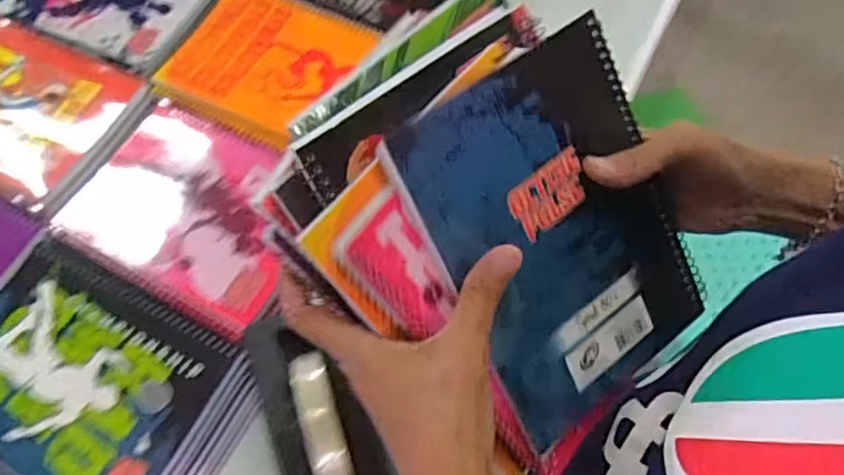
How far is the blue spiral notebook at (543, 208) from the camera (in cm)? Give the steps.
Edges: (487, 79), (621, 388)
Actual size ≈ 18.0 cm
Size in pixels = sqrt((621 - 487)^2 + (388 - 79)^2) = 337 px
Focal length ≈ 620 px
Distance from the camera = focal length * actual size / size in pixels = 620 * 18.0 / 337 = 33.1 cm
